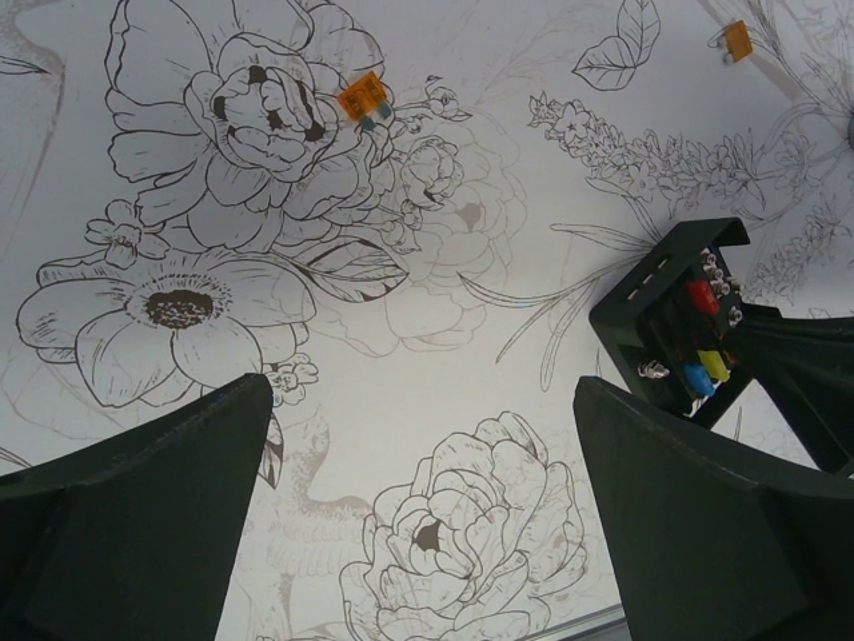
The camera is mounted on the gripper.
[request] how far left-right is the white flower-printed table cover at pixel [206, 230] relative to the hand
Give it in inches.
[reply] left 3.1 in
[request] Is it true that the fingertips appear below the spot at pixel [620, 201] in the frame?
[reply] yes
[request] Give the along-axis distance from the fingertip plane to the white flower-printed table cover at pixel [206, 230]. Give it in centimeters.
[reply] 7.1 cm
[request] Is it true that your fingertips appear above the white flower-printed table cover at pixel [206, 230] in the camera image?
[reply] no
